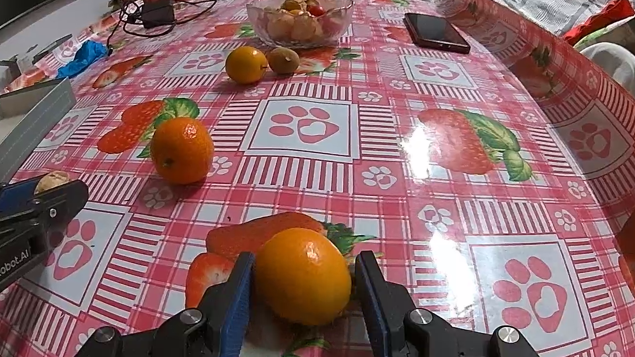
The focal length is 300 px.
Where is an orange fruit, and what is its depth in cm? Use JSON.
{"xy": [301, 273], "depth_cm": 9.7}
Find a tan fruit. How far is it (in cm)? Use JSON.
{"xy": [282, 59], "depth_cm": 24.7}
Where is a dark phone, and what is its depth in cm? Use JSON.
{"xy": [428, 30], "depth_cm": 35.1}
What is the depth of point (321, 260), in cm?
10.1
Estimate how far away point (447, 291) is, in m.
0.116
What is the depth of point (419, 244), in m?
0.135
